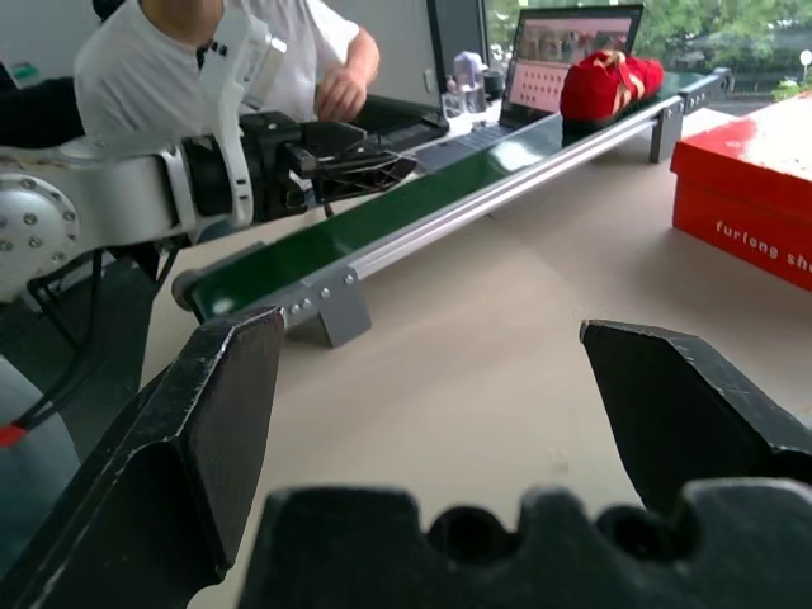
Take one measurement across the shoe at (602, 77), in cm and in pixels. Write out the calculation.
True size ~ 6.9 cm
Endpoints: (590, 56), (623, 112)
Size in the image = sqrt((623 - 590)**2 + (112 - 56)**2) = 65 px
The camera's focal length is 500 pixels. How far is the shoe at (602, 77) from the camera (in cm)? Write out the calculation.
Distance = focal length * true size / size in the image = 500 * 6.9 / 65 = 53.1 cm
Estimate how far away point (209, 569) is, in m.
0.07
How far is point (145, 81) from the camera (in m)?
0.88
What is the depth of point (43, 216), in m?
0.26
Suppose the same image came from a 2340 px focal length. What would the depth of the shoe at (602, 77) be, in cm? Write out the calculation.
Distance = focal length * true size / size in the image = 2340 * 6.9 / 65 = 248.4 cm
